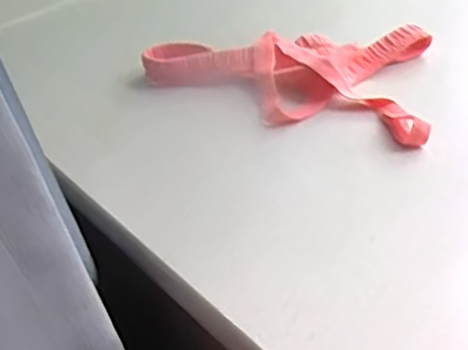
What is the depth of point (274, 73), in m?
0.497
